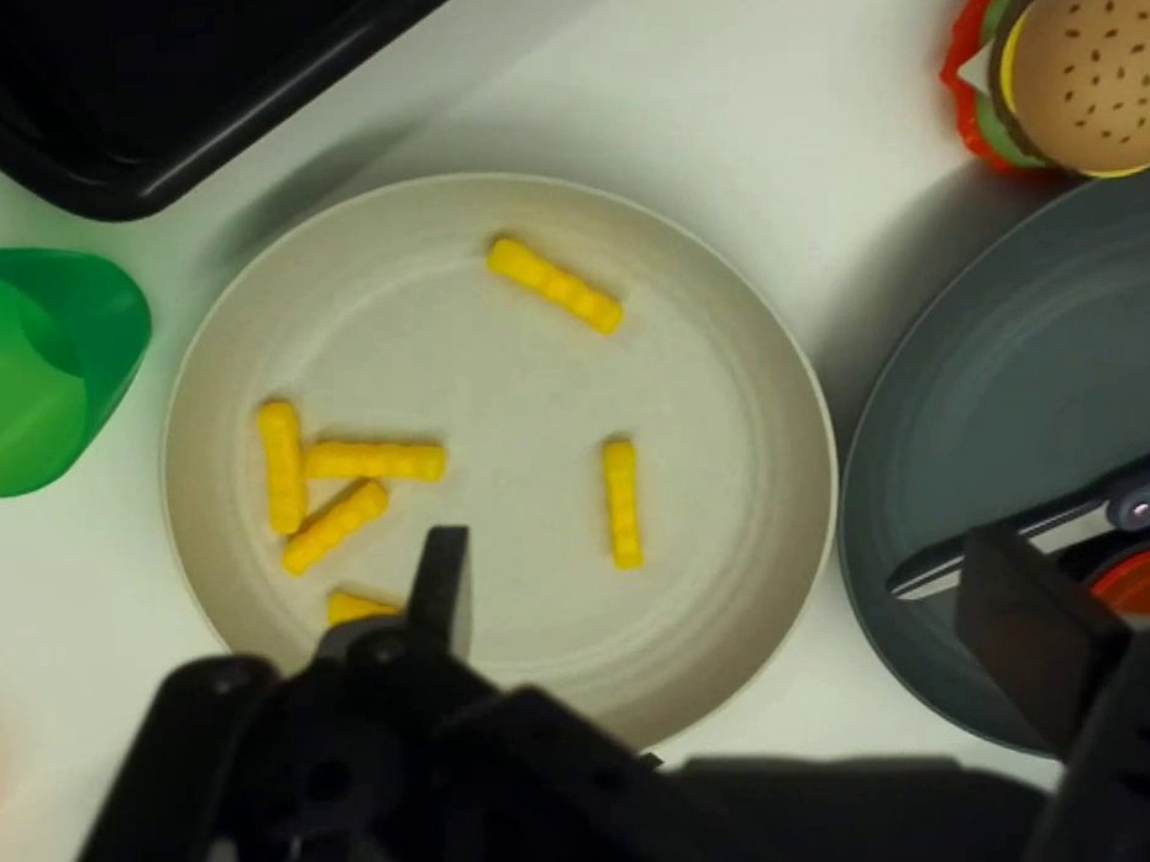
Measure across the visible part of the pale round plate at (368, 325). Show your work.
Actual span ≈ 24.2 cm
Edges: (180, 375), (834, 514)
Apparent span = √((834 - 180)² + (514 - 375)²) = 669 px
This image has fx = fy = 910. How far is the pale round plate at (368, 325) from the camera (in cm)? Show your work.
Distance from the camera = focal length × actual span / apparent span = 910 × 24.2 / 669 = 32.9 cm
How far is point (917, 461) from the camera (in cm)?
35.3
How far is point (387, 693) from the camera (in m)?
0.107
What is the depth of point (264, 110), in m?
0.293
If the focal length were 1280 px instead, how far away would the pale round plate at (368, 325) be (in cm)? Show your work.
Distance from the camera = focal length × actual span / apparent span = 1280 × 24.2 / 669 = 46.3 cm
